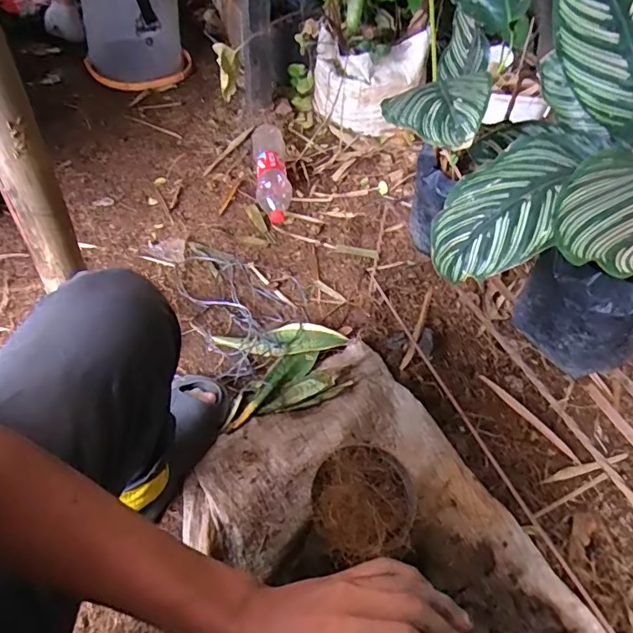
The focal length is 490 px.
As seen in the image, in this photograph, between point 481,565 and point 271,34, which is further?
point 271,34

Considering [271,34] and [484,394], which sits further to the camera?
[271,34]

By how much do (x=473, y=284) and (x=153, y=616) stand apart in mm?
939

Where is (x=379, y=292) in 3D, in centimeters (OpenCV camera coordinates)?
(13.7, -5.5, 107.3)

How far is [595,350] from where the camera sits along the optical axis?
0.613 m

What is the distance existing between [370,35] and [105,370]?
1.250m

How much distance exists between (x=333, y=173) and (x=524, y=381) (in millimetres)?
742

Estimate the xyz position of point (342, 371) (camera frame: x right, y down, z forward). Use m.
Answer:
(0.049, 0.103, 0.941)

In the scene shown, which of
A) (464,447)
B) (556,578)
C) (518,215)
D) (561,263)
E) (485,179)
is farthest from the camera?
(464,447)

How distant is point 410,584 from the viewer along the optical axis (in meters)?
0.335

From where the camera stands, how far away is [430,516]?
0.777 metres

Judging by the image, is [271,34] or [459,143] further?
[271,34]

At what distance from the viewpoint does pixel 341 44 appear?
1325 millimetres

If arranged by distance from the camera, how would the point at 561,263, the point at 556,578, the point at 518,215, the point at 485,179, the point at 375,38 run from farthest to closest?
the point at 375,38 → the point at 556,578 → the point at 561,263 → the point at 485,179 → the point at 518,215

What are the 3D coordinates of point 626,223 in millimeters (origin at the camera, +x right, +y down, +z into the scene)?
(232, -70, 365)

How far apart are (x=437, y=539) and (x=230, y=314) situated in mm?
564

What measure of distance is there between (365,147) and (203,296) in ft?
2.326

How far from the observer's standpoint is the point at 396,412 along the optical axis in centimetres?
88.8

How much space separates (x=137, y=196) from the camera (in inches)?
49.63

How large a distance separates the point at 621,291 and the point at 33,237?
2.425 ft

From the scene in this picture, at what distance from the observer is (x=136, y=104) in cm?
147.5

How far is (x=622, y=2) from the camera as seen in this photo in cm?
42.4

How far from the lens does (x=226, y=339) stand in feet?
3.187
